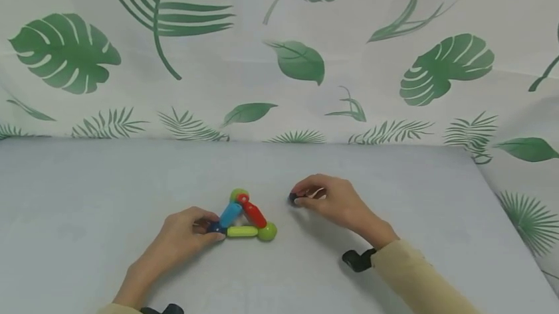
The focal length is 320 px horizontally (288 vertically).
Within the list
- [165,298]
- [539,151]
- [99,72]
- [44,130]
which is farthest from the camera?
[539,151]

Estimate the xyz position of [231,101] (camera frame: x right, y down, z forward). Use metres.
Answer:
(-0.086, -0.109, 0.571)

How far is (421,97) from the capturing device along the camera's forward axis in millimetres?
597

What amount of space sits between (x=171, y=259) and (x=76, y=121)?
0.357m

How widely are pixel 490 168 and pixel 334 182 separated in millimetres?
400

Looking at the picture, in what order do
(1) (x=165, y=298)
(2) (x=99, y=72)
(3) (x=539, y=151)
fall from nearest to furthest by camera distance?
(1) (x=165, y=298), (2) (x=99, y=72), (3) (x=539, y=151)

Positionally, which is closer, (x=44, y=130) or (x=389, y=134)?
(x=44, y=130)

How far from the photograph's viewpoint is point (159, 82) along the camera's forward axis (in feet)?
1.724

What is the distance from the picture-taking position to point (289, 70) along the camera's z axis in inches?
19.78

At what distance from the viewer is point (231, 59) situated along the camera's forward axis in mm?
479

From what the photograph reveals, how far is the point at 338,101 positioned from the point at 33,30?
1.570 feet

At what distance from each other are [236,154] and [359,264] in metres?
0.338

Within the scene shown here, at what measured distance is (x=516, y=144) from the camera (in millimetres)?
672

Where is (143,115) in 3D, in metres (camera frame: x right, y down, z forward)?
(-0.271, -0.093, 0.619)

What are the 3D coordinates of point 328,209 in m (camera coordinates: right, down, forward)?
(0.073, 0.088, 0.491)

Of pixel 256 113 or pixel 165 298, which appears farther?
pixel 256 113

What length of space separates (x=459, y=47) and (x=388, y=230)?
0.321 m

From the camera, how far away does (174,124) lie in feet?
2.021

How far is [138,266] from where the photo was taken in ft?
1.318

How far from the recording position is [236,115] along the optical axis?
2.020ft

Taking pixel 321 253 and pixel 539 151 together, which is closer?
pixel 321 253

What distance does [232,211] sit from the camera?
0.506 m

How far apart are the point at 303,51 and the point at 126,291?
17.33 inches
